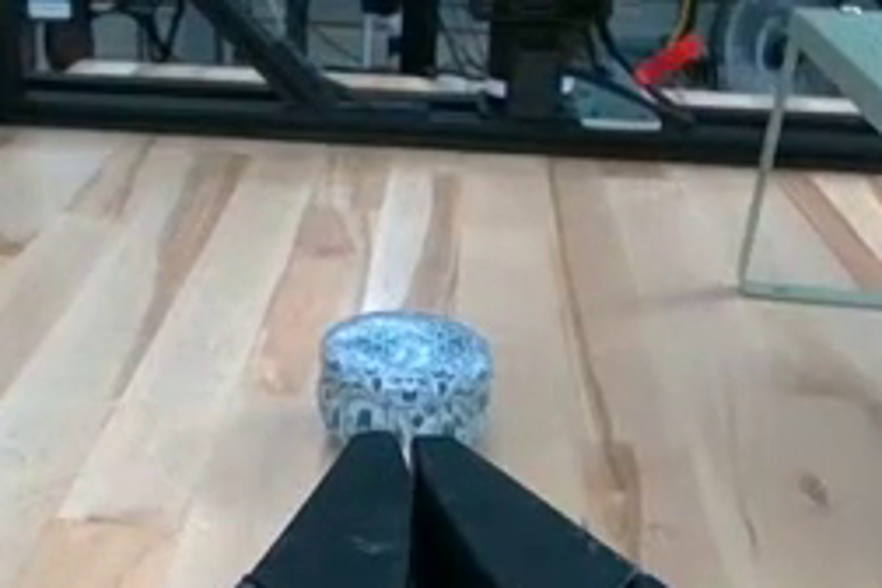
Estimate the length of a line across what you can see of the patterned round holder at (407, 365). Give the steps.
Physical size ≈ 5.9 cm
Opposite edges: (320, 378), (491, 378)
Size in the image = 491 - 320 = 171 px
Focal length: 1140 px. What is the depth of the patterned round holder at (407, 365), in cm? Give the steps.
Depth = focal length · physical size / size in the image = 1140 · 5.9 / 171 = 39.3 cm
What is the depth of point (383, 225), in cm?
61.9
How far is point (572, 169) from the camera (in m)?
0.702
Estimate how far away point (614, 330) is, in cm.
51.0
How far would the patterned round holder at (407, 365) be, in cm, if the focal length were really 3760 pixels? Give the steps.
Depth = focal length · physical size / size in the image = 3760 · 5.9 / 171 = 129.7 cm
